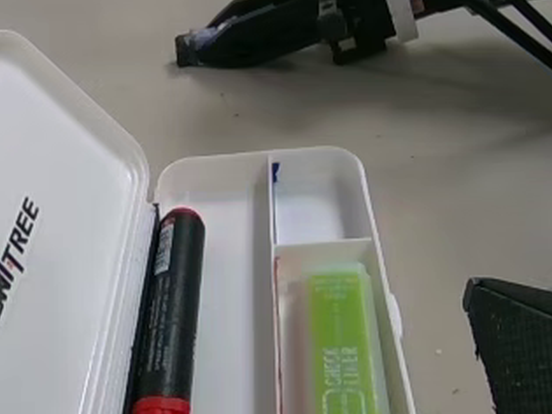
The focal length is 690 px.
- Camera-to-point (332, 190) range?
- 29.6 cm
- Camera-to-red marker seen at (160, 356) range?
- 21.1 cm
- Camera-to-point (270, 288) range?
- 25.3 cm
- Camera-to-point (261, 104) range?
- 36.2 cm
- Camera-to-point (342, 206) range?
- 28.7 cm
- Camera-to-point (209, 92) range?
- 37.6 cm
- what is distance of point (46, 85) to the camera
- 26.3 cm
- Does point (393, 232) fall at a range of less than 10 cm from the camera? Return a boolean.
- false
